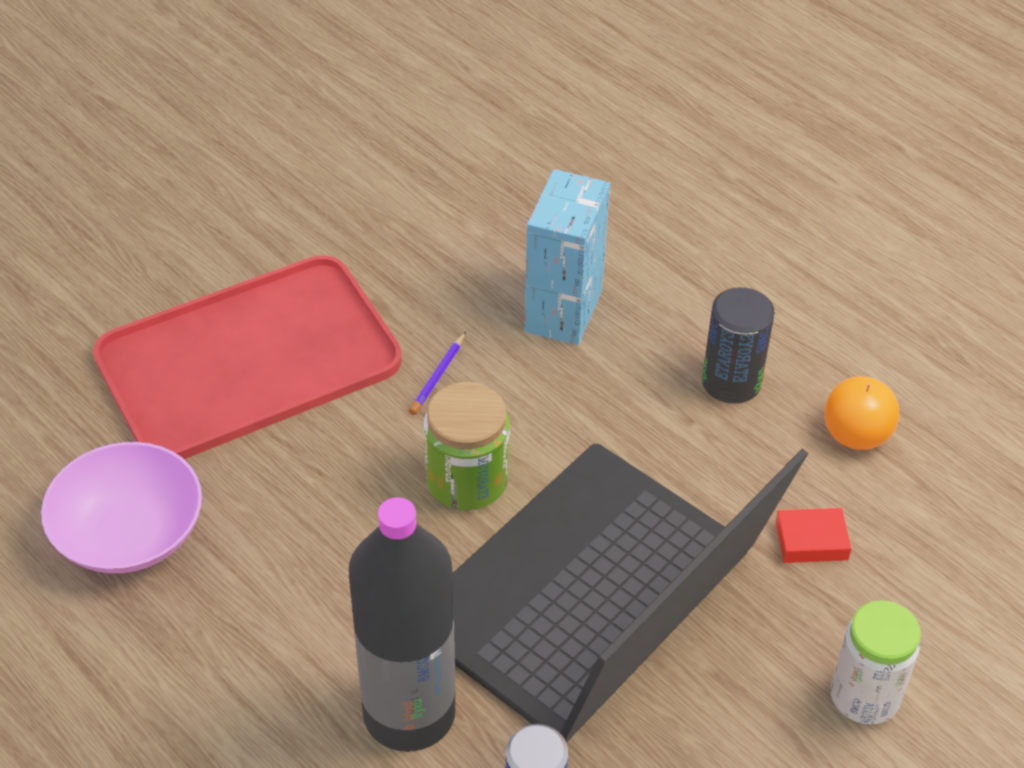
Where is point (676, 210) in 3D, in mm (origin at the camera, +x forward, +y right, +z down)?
(2100, 199, -210)

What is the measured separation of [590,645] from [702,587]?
0.12 m

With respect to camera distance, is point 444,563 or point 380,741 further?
point 380,741

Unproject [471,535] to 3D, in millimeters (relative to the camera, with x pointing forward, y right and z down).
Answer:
(1778, -41, 155)

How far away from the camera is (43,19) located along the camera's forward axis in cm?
233.0

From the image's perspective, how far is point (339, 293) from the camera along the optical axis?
199.7 centimetres

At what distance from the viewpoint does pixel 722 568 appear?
5.514 ft

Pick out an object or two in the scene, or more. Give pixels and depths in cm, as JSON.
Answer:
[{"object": "laptop", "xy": [592, 585], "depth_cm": 172.4}, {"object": "box", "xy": [565, 256], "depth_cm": 185.5}]

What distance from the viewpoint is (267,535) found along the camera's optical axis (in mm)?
1775

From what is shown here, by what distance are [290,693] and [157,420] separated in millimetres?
375

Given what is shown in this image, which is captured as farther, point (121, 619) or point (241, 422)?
point (241, 422)

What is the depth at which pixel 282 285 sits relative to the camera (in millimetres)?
2005

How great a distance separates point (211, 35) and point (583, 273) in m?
0.74

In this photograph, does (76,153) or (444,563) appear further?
(76,153)

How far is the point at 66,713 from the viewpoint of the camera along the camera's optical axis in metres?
1.64

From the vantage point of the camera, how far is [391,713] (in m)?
1.56

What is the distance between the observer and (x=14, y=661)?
1.67 m

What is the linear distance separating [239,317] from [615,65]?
641mm
